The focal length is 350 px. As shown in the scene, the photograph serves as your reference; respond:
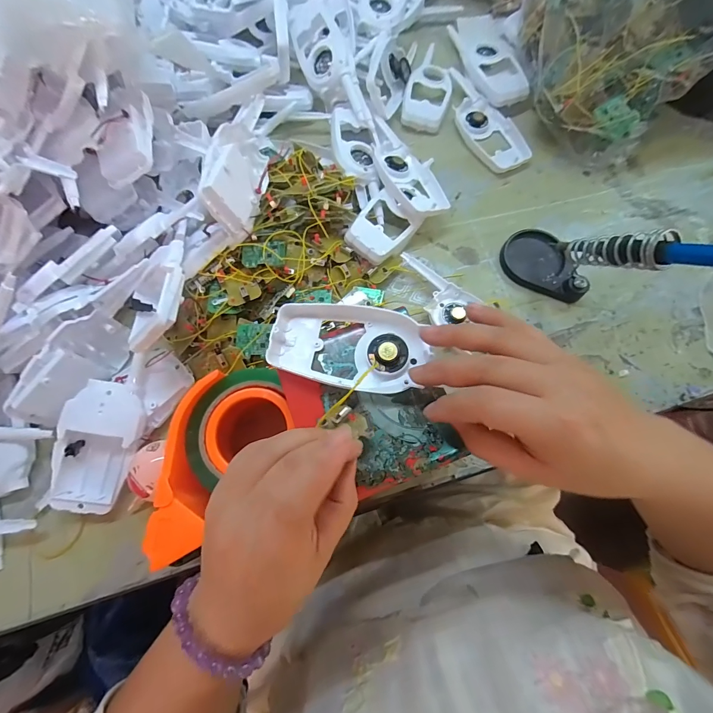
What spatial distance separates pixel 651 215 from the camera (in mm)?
395

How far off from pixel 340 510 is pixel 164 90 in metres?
0.47

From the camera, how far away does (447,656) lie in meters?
0.22

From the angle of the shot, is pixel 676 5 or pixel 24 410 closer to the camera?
pixel 24 410

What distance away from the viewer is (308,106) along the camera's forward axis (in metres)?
0.43

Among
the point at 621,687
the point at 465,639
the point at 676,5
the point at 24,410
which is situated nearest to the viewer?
the point at 621,687

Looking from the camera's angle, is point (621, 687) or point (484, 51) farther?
point (484, 51)

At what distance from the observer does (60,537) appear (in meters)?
0.31

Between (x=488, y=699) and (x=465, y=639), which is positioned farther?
(x=465, y=639)

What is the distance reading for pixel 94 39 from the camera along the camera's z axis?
0.28m

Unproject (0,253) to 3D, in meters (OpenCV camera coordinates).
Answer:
(-0.293, -0.085, 0.287)

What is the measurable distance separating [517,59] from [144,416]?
23.82 inches

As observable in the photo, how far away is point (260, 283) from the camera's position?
349mm

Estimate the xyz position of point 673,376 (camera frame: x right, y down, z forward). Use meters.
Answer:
(0.306, 0.019, 0.337)

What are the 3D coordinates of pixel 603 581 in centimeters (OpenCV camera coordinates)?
(22.5, 20.6, 31.8)

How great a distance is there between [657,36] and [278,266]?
0.52 metres

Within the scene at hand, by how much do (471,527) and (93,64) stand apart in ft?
1.79

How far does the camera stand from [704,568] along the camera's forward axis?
237 mm

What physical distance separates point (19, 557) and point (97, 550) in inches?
2.61

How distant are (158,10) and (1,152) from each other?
0.31 m

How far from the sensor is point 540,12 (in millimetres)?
413

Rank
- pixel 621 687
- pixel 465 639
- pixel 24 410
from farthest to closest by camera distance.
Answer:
pixel 24 410 → pixel 465 639 → pixel 621 687

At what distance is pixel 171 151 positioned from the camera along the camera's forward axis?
14.19 inches
